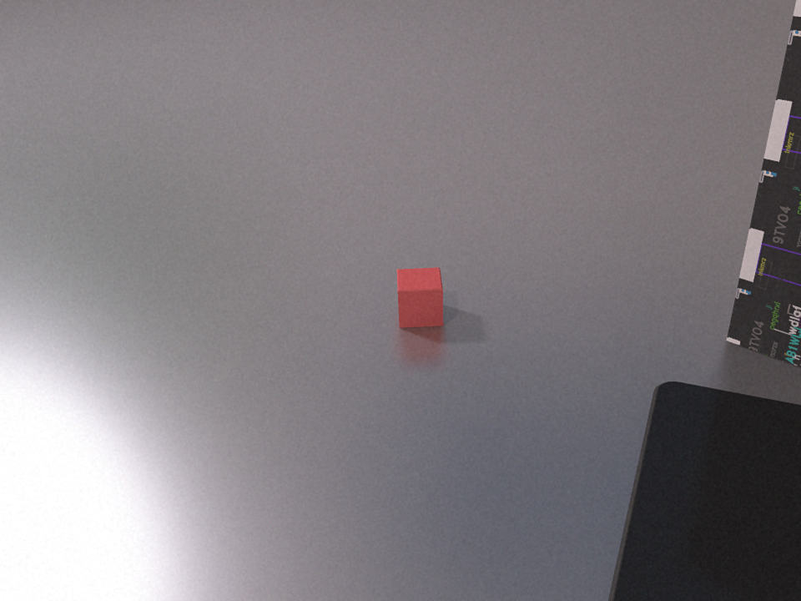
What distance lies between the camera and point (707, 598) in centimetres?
28.4

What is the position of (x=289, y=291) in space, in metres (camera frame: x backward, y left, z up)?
(-0.493, 0.067, 0.005)

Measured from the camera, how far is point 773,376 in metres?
0.404

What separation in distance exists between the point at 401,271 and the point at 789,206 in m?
0.199

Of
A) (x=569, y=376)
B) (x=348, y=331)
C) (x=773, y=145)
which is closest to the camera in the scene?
(x=773, y=145)

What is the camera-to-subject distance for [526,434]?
0.374 metres

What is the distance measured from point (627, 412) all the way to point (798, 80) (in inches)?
6.51

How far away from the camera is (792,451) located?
346mm

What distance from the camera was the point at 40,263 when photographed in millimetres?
536

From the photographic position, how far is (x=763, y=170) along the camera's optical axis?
0.380 metres

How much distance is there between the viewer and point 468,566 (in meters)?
0.310

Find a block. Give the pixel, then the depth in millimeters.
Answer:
(420,297), 443 millimeters

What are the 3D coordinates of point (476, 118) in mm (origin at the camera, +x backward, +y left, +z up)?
(-749, -70, 167)

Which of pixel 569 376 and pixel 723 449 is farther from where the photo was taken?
pixel 569 376

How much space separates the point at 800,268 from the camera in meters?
0.387

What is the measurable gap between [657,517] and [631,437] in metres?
0.057

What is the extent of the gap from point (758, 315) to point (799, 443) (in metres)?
0.083
